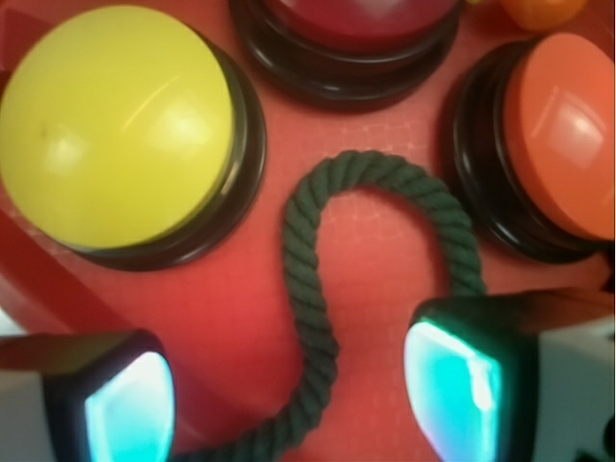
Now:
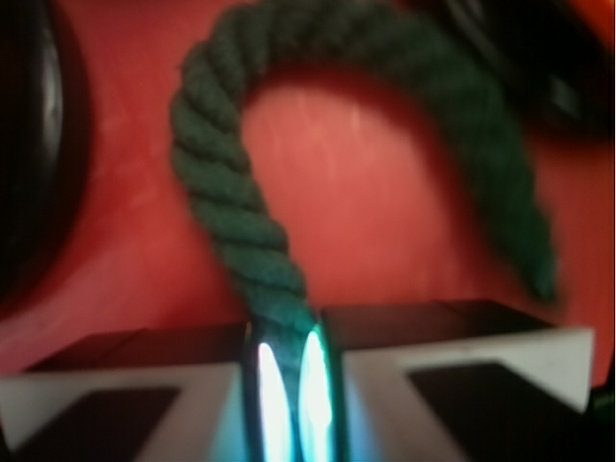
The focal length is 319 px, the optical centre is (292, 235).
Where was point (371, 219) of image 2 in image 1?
[385, 277]
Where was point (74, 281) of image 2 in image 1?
[211, 266]
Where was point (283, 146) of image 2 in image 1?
[348, 224]
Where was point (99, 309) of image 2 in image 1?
[220, 286]
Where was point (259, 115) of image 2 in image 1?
[340, 204]
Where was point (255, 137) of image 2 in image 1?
[335, 215]
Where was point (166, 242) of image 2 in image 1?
[270, 258]
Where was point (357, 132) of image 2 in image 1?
[390, 227]
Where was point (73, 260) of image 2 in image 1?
[214, 254]
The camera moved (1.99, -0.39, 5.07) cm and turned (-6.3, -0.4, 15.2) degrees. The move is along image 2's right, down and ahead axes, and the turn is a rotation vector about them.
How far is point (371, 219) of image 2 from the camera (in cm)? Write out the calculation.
In image 1: (385, 277)
Lens distortion: small
Without the rotation = (385, 277) rotated by (6.3, 0.4, -15.2) degrees = (390, 216)
Parallax in x = 390 - 371 = 19 px
Pixels from centre = 390 - 292 = 98 px
Depth = (focal length × move right - pixels from centre × move ahead) / parallax = (319 × 1.99 - 98 × 5.07) / 19 = (634.81 - 496.86) / 19 = 137.95 / 19 = 7.3 cm
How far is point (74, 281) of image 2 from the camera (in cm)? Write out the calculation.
In image 1: (211, 266)
Lens distortion: too large to triangulate
Depth ≈ 6.5 cm
